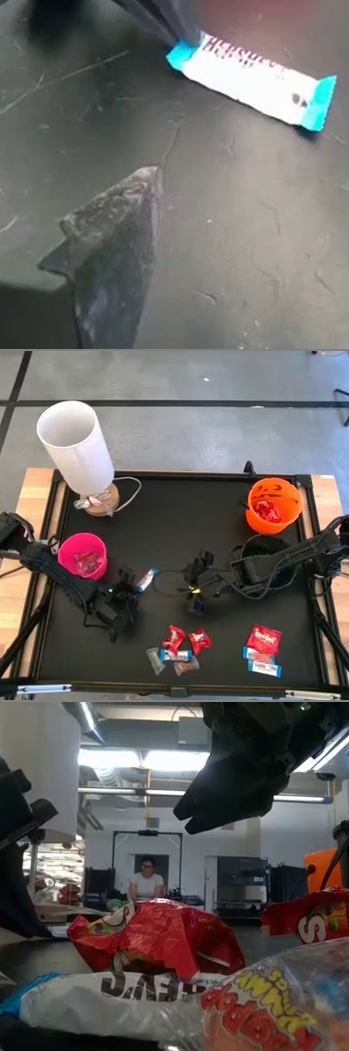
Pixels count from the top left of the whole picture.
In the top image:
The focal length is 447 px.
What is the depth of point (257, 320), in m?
0.193
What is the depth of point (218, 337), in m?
0.190
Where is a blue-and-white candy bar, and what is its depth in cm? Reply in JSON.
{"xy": [253, 82], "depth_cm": 25.4}
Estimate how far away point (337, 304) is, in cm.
19.6
